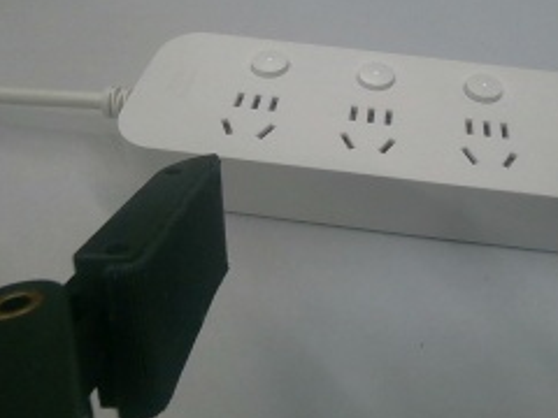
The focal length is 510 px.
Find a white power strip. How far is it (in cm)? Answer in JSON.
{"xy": [401, 145], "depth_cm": 17.2}
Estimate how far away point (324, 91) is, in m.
0.19
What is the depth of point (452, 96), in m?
0.19
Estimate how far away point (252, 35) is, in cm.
26.4
